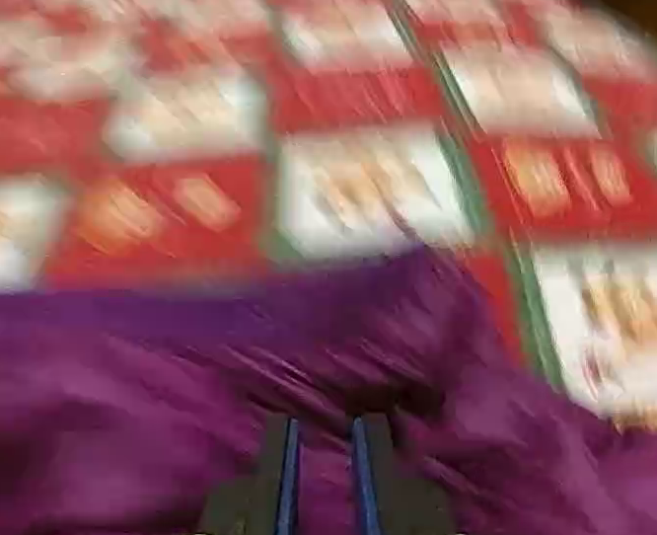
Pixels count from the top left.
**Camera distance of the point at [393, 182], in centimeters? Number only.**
27.7

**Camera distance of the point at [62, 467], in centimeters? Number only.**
14.9

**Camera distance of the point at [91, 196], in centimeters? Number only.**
27.7

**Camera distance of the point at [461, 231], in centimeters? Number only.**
24.8

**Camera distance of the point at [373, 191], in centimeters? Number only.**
27.1

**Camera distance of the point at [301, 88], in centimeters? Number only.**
35.7

